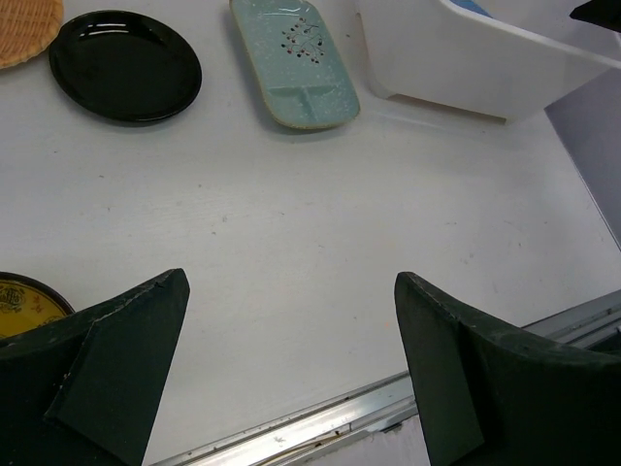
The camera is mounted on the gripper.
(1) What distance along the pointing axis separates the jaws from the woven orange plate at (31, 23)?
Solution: 0.33 m
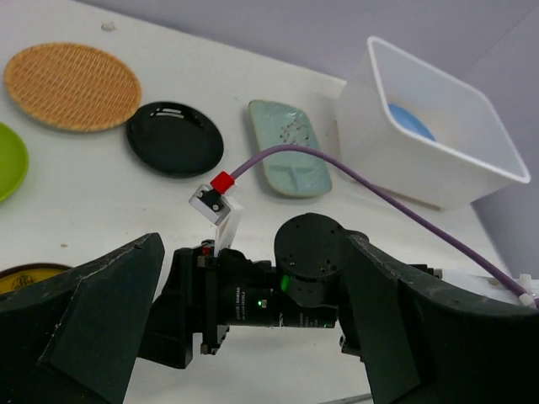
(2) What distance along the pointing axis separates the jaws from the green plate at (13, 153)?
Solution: 0.22 m
